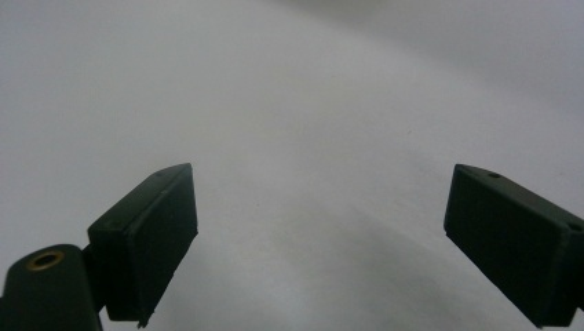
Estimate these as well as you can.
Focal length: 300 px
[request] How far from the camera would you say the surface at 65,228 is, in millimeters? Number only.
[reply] 140
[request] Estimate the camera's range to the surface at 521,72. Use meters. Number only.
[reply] 0.167
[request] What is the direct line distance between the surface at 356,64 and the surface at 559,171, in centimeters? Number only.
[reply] 11.4
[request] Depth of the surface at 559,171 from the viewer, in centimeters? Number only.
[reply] 13.8
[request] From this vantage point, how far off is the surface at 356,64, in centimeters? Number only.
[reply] 17.8
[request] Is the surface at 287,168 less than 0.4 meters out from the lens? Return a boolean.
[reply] true
